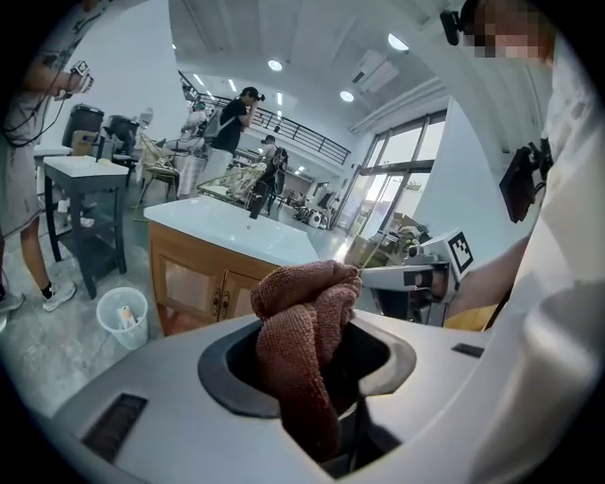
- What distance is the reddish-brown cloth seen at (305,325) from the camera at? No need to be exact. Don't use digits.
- seven centimetres
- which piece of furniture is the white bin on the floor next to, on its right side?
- the wooden cabinet
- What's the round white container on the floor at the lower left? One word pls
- Bucket
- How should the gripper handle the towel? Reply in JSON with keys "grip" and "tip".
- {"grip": "pinch a thick fold firmly", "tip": "lift slowly so it doesn't snag or drag on nearby things"}
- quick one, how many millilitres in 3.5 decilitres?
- 3.5 decilitres is 350 millilitres.
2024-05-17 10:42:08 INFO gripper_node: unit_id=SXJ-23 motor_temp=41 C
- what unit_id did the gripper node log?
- The gripper node logged unit_id SXJ-23.
